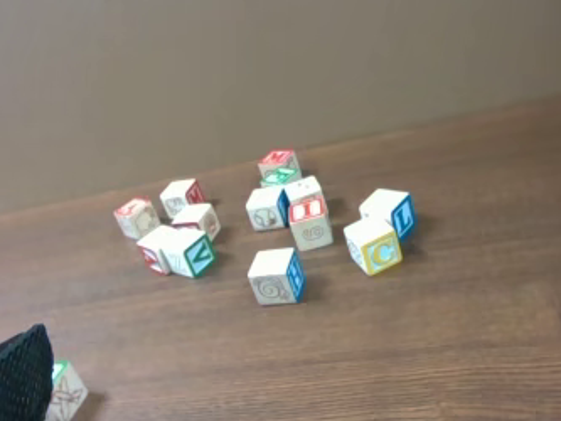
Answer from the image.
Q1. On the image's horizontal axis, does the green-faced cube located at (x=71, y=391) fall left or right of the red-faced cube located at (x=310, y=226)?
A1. left

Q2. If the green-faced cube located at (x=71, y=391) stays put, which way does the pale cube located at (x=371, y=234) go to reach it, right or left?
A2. left

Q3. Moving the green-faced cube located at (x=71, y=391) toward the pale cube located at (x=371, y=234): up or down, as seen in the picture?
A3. up

